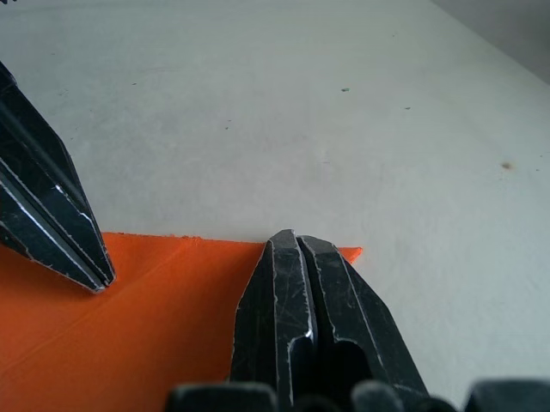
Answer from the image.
Comparing the surface at (475, 121) with the surface at (10, 216), the nearer to the camera is the surface at (10, 216).
Between the surface at (39, 338) and the surface at (97, 101), the one more in the foreground is the surface at (39, 338).
From the camera's viewpoint, the closer of the surface at (111, 155) and the surface at (429, 297) is the surface at (429, 297).
The depth of the surface at (479, 315) is ten centimetres.
